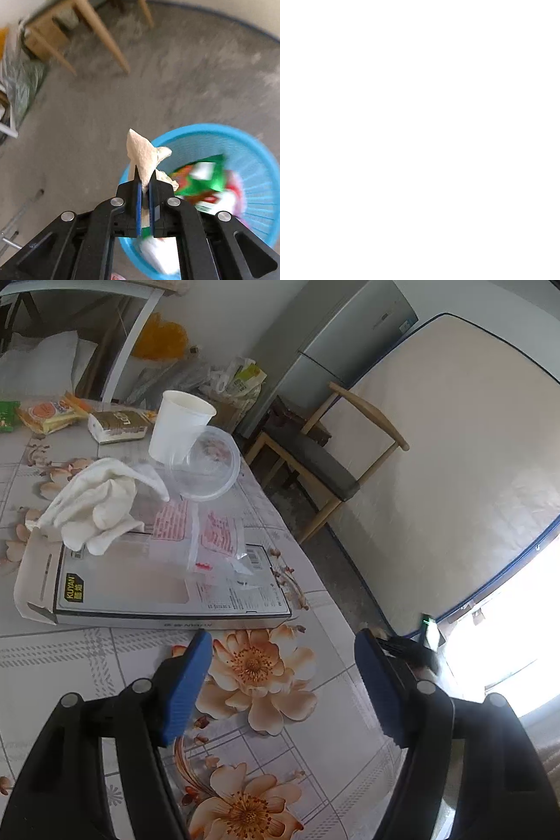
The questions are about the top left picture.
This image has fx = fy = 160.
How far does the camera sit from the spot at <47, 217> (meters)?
~0.56 m.

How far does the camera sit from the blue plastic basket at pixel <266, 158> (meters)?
~0.18 m.

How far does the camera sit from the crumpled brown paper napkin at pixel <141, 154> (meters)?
~0.11 m.

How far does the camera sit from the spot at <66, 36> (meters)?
~1.01 m.

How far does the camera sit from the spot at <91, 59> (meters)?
~0.79 m.

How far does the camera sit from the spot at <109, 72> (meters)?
~0.69 m.

